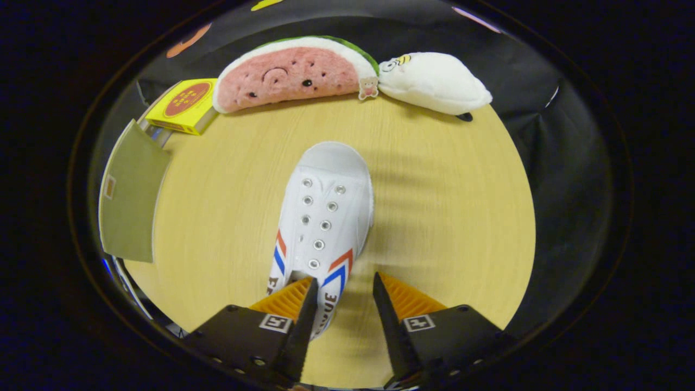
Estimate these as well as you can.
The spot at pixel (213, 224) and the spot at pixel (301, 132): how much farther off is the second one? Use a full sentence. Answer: From the viewpoint, the spot at pixel (301, 132) is farther than the spot at pixel (213, 224) by approximately 0.049 m.
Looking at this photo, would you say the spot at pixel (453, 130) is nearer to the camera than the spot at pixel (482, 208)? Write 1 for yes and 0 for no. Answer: 0
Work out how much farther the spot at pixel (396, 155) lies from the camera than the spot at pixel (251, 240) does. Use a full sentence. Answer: Measured from the camera, the spot at pixel (396, 155) sits behind the spot at pixel (251, 240) by 0.041 m.
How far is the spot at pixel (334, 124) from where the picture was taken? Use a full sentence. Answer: The distance from the camera to the spot at pixel (334, 124) is 0.226 m.
